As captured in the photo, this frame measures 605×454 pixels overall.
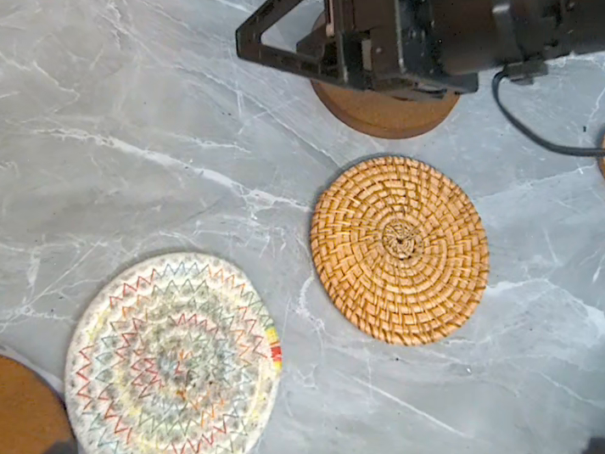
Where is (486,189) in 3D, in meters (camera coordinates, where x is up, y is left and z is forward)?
(0.024, -0.119, 0.361)

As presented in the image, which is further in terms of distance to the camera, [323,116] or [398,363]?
[323,116]

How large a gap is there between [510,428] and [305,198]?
0.535 feet

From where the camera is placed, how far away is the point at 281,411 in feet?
1.006

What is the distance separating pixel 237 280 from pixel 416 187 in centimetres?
12.1

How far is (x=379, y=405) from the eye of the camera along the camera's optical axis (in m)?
0.313

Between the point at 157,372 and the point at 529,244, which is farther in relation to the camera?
the point at 529,244

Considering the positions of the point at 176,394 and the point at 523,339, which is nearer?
the point at 176,394

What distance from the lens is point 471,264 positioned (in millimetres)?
339

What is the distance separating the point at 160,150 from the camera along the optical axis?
346 mm

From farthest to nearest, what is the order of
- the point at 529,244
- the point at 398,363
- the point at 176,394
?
the point at 529,244, the point at 398,363, the point at 176,394

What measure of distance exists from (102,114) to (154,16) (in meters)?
0.077

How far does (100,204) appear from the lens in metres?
0.332

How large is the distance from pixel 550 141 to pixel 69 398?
32.1 centimetres

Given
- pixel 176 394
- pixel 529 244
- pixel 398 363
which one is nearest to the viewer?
pixel 176 394

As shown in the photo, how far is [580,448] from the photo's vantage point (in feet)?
1.041

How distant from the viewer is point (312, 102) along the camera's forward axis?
0.369 m

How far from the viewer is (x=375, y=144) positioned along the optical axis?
364 mm

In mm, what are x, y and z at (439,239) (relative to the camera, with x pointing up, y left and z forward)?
(-6, -82, 341)

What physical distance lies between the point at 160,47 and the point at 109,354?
0.183 meters

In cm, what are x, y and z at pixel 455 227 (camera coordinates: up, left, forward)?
(0.1, -9.3, 34.5)

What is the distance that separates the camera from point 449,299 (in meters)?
0.330

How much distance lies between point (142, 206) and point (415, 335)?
16.7 centimetres
